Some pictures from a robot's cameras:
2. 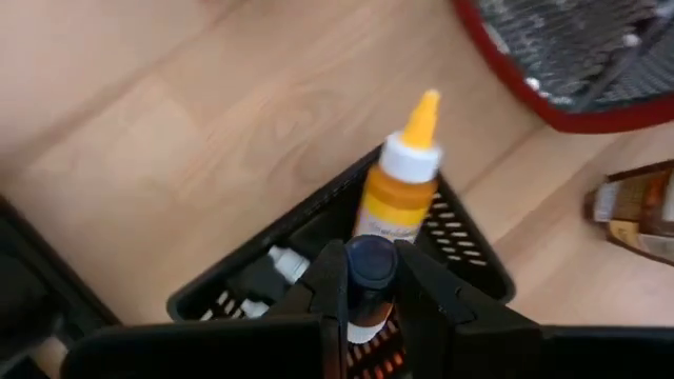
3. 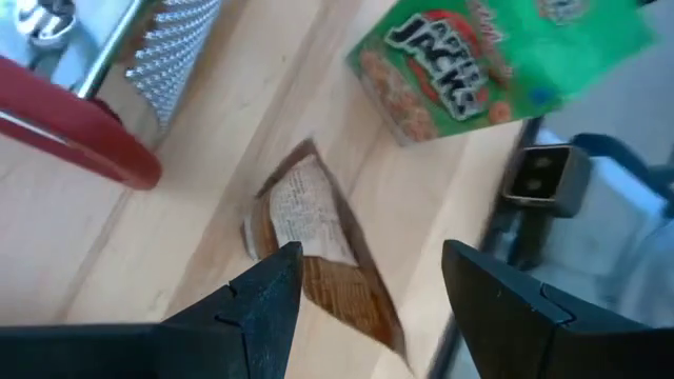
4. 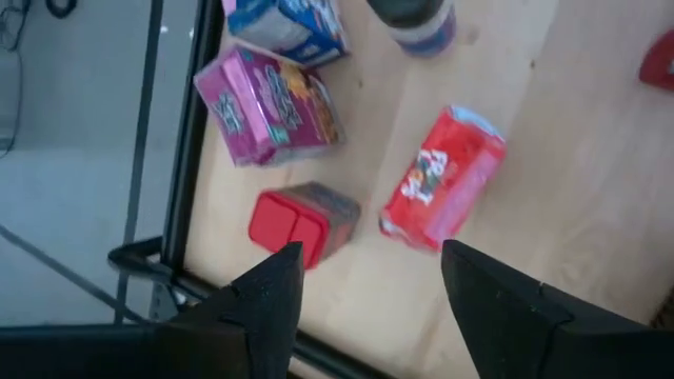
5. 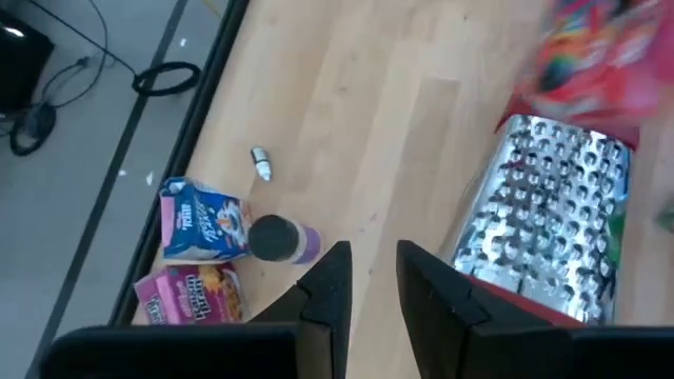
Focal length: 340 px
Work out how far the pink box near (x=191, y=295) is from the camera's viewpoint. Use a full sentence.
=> Looking through the camera, the pink box near (x=191, y=295) is about 34.2 cm away.
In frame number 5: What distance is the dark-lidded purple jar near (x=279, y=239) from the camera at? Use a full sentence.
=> From the lens, the dark-lidded purple jar near (x=279, y=239) is about 31.5 cm away.
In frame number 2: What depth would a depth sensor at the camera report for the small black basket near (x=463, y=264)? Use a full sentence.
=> The camera is separated from the small black basket near (x=463, y=264) by 20.7 cm.
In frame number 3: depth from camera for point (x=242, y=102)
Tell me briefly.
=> The distance from the camera to point (x=242, y=102) is 20.0 cm.
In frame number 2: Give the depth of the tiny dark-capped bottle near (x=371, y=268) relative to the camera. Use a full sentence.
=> In camera coordinates, the tiny dark-capped bottle near (x=371, y=268) has a depth of 9.1 cm.
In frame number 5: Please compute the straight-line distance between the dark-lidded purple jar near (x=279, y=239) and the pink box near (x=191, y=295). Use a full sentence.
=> Between the dark-lidded purple jar near (x=279, y=239) and the pink box near (x=191, y=295), the distance is 11.5 cm.
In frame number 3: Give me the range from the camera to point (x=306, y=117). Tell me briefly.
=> The scene depth at point (x=306, y=117) is 21.4 cm.
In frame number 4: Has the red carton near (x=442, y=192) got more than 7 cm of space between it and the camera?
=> yes
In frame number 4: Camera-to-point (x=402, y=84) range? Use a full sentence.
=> Seen from the camera, point (x=402, y=84) lies at a depth of 28.7 cm.
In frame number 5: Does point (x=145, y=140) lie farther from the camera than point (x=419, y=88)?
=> yes
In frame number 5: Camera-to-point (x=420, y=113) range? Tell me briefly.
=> The depth of point (x=420, y=113) is 42.8 cm.
